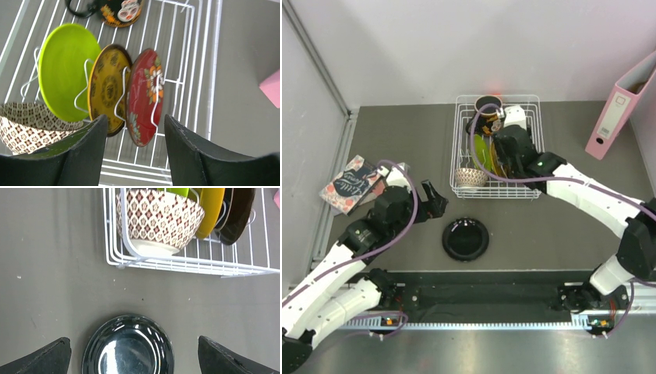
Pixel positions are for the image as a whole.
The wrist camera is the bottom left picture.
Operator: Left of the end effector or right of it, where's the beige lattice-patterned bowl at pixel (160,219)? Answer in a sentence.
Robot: To grasp the beige lattice-patterned bowl at pixel (160,219), the jaws have to slide right.
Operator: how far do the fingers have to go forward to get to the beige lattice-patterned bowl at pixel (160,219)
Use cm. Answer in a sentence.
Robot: The approach depth from the fingertips to the beige lattice-patterned bowl at pixel (160,219) is about 14.8 cm.
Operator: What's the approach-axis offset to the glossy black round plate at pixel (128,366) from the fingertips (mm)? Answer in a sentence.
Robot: Along the tool axis, the glossy black round plate at pixel (128,366) sits beyond the tool tip by 72 mm.
